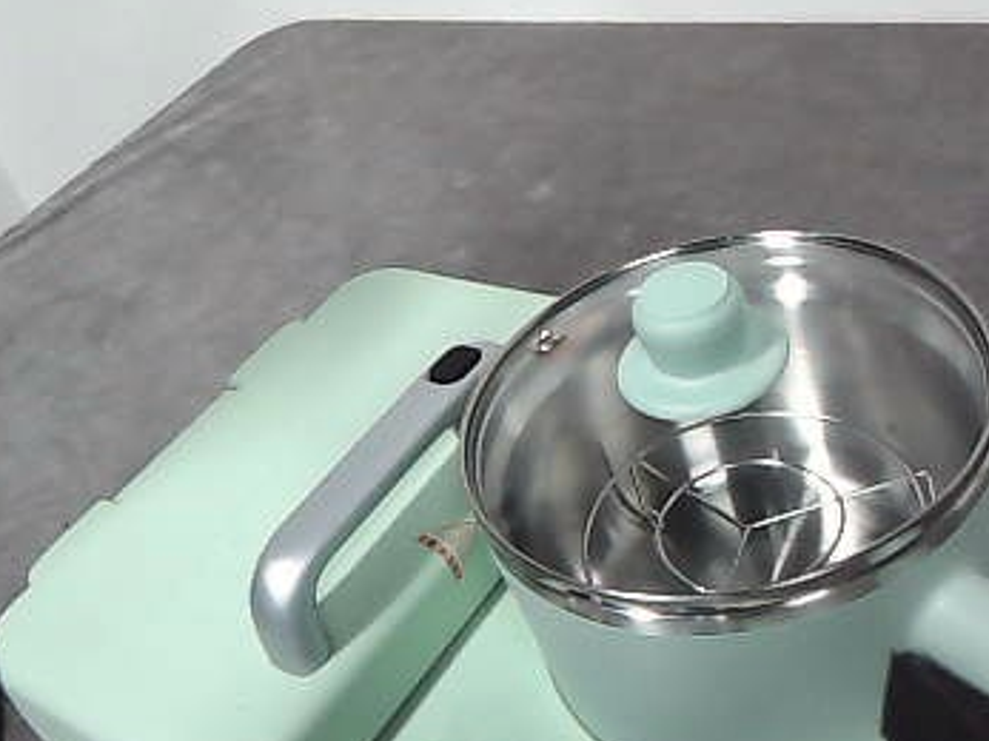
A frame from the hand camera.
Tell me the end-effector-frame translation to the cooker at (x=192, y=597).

left by 0.093 metres / down by 0.172 metres / forward by 0.313 metres

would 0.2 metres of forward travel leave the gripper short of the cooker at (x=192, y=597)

yep

